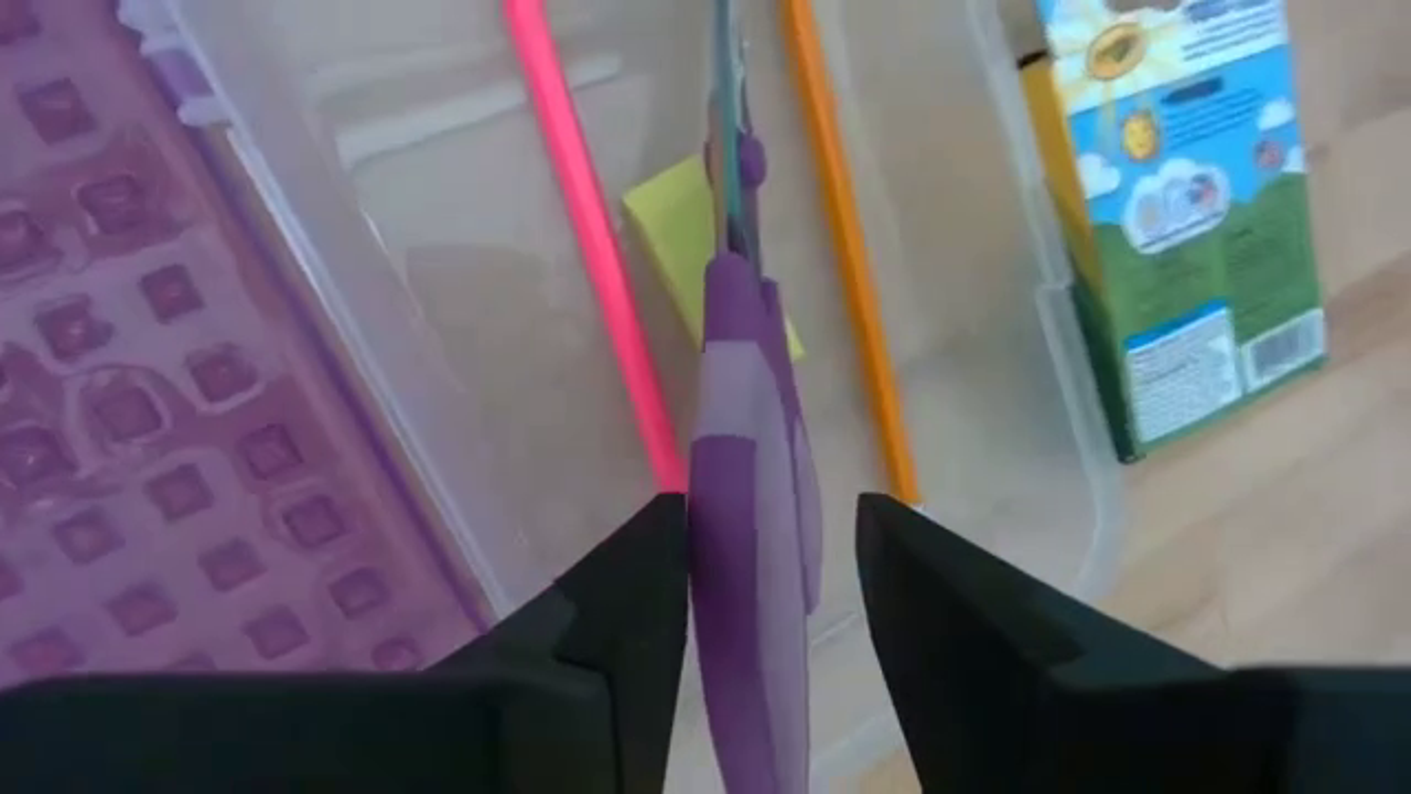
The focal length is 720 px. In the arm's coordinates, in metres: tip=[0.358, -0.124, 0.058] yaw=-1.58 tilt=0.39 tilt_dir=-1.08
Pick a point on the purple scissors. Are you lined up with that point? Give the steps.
Purple scissors: at (746, 420)
Going straight down, the gripper lands at: (776, 528)
Offset right in the picture ≈ -0.004 m
Offset up in the picture ≈ 0.016 m
Picture right, in the arm's axes = (cos(yaw), sin(yaw)) = (cos(-1.58), sin(-1.58)) = (-0.009, -1.000)
Picture up, in the arm's axes = (-sin(yaw), cos(yaw)) = (1.000, -0.009)
Move = offset right × picture right + offset up × picture up = -0.004 × (-0.009, -1.000) + 0.016 × (1.000, -0.009) = (0.016, 0.004) m
Target = tip + move = (0.358, -0.124) + (0.016, 0.004) = (0.374, -0.120) m
Distance to move = √(0.016² + 0.004²) = 0.016 m
Lined up (within 0.02 m)? 0.016 < 0.02, so yes
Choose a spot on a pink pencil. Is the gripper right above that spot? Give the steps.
Pink pencil: at (589, 232)
Going straight down, the gripper lands at: (776, 528)
Offset right in the picture ≈ -0.018 m
Offset up in the picture ≈ 0.047 m
Picture right, in the arm's axes = (cos(yaw), sin(yaw)) = (cos(-1.58), sin(-1.58)) = (-0.009, -1.000)
Picture up, in the arm's axes = (-sin(yaw), cos(yaw)) = (1.000, -0.009)
Move = offset right × picture right + offset up × picture up = -0.018 × (-0.009, -1.000) + 0.047 × (1.000, -0.009) = (0.047, 0.018) m
Target = tip + move = (0.358, -0.124) + (0.047, 0.018) = (0.405, -0.106) m
Distance to move = √(0.047² + 0.018²) = 0.050 m
Lined up (within 0.02 m)? 0.050 ≥ 0.02, so no
